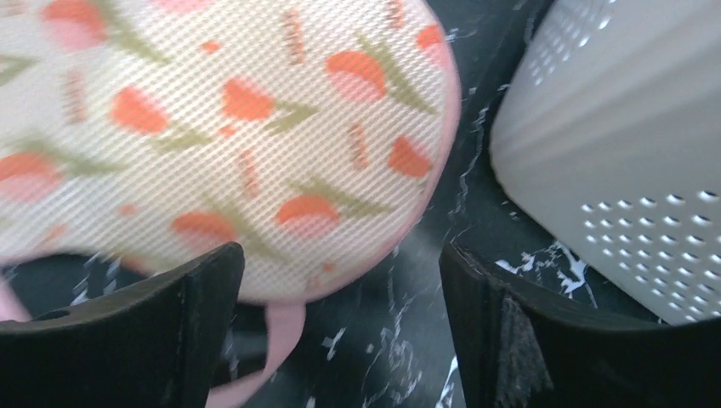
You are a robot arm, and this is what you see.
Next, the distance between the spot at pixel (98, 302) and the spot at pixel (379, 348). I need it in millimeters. 147 mm.
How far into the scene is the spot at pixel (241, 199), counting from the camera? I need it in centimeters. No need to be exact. 16 cm.
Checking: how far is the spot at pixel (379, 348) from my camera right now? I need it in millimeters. 200 mm.
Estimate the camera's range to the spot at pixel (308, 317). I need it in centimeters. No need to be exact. 20 cm.
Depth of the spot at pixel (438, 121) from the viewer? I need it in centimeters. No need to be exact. 17 cm.
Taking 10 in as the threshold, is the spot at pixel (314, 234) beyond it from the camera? No.
